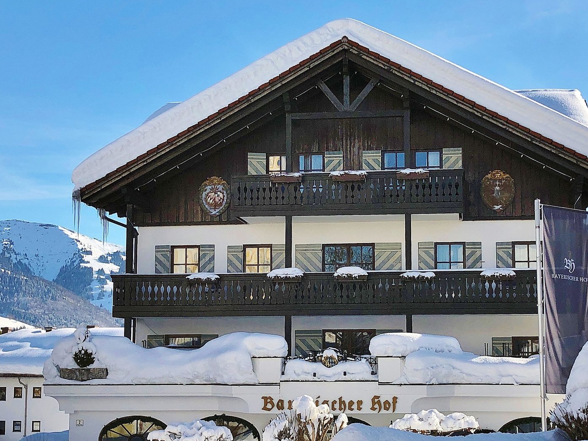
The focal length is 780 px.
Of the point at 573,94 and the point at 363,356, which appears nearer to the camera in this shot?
the point at 363,356

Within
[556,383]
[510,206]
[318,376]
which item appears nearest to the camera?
[556,383]

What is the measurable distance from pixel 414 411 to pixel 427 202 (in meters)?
6.06

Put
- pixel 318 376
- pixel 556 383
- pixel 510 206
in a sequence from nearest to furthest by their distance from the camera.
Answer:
pixel 556 383, pixel 318 376, pixel 510 206

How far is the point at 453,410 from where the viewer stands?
18382mm

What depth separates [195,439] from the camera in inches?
643

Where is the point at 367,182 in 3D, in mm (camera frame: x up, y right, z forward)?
(1082, 2057, 21858)

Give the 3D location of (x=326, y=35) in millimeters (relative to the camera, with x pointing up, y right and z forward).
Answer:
(5389, 948, 22670)

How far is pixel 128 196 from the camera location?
23.3 metres

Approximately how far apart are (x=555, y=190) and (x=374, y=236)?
5.44m

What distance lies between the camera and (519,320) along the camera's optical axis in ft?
73.5

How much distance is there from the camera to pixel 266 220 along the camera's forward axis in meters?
23.4

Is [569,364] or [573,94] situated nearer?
[569,364]

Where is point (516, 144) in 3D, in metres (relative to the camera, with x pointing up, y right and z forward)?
(2.21, 6.44, 22.34)

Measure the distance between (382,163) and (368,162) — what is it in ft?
1.42

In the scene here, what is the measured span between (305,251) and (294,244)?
403 millimetres

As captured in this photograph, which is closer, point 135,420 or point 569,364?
point 569,364

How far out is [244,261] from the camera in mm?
23707

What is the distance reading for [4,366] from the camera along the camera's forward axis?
34877 mm

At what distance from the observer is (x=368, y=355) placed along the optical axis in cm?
2125

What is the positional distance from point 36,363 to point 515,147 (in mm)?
23590

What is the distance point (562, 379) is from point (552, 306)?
57.2 inches

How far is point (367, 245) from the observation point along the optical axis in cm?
2338
